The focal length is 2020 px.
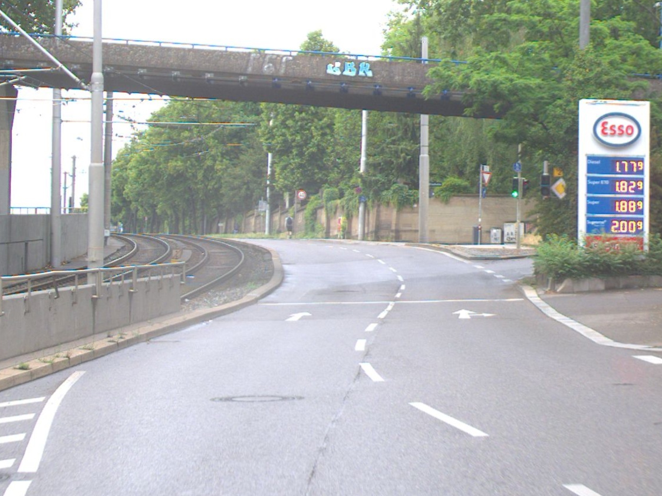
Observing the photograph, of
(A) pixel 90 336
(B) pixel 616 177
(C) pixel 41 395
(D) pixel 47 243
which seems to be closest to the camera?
(C) pixel 41 395

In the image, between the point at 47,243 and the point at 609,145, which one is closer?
the point at 609,145

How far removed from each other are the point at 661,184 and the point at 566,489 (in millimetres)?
39598

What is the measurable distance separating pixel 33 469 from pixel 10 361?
29.4 ft

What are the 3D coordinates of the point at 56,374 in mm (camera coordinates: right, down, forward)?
(-2963, 1357, 21831)

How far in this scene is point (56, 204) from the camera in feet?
228

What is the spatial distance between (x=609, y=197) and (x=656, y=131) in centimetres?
204

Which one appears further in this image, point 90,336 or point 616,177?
point 616,177

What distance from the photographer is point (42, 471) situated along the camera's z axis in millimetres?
13038

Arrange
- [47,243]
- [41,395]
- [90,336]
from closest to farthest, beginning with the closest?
[41,395] → [90,336] → [47,243]

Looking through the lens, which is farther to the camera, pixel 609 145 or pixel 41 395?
pixel 609 145

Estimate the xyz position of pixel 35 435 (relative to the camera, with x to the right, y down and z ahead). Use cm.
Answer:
(-228, 144, 1562)

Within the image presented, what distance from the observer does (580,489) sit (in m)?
11.9

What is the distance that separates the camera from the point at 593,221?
51.9 metres

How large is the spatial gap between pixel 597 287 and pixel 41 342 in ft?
88.0

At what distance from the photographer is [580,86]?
173 ft

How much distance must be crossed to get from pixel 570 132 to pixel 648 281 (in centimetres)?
464

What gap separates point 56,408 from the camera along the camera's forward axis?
18.0 m

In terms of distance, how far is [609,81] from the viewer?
51.9m

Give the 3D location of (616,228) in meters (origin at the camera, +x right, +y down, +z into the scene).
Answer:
(7.15, -0.49, 50.57)

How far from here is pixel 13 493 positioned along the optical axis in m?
11.7

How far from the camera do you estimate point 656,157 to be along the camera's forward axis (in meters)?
50.7

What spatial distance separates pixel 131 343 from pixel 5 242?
105ft
